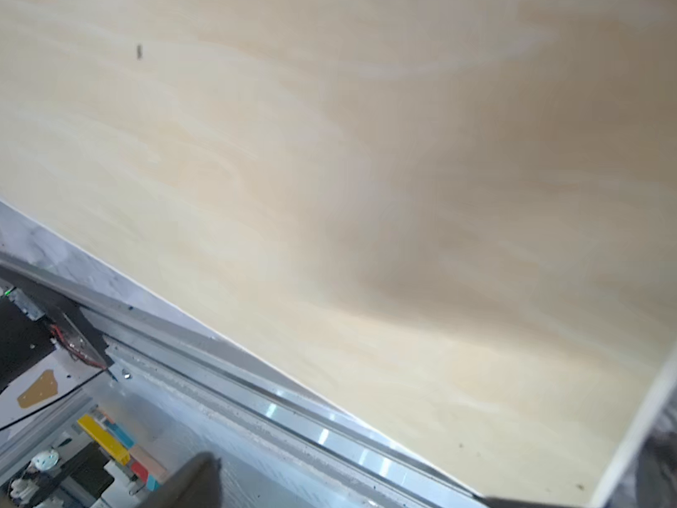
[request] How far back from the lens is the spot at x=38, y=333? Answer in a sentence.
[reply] From the lens, the spot at x=38, y=333 is about 45.2 centimeters away.
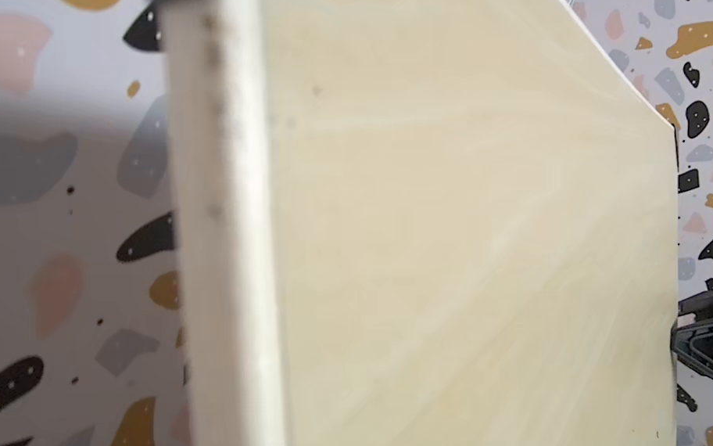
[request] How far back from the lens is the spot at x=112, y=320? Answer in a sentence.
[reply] From the lens, the spot at x=112, y=320 is about 27.0 centimeters away.
